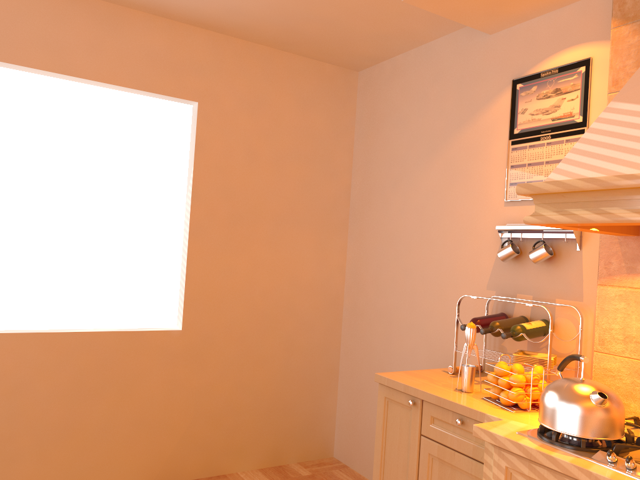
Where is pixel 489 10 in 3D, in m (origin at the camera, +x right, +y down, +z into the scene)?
(0.80, -1.08, 2.61)

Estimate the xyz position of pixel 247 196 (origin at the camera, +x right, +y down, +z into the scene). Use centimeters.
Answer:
(-45, -27, 348)

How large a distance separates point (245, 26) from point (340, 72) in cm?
83

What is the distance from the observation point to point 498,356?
2705 millimetres

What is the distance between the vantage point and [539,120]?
2597mm

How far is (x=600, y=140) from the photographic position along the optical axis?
172 centimetres

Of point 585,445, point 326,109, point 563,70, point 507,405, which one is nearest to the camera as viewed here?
point 585,445

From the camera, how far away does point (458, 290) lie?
9.71 feet

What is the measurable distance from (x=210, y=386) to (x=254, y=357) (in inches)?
12.7

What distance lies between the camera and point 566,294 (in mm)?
2417

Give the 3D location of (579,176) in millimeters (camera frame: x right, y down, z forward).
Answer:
(796, -194, 1699)

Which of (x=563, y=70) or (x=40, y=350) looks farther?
(x=40, y=350)

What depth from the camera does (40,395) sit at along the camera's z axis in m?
2.89

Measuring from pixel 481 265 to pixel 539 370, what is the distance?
824 mm

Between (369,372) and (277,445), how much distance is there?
773 millimetres

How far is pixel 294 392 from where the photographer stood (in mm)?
3681

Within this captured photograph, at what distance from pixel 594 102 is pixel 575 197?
0.92m

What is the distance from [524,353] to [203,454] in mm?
2024

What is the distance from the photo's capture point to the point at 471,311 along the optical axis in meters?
2.87

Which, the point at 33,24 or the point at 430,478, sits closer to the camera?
the point at 430,478

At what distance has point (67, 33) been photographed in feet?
9.62

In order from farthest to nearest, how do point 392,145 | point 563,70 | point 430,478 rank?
point 392,145 > point 563,70 > point 430,478

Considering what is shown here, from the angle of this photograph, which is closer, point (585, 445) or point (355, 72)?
point (585, 445)
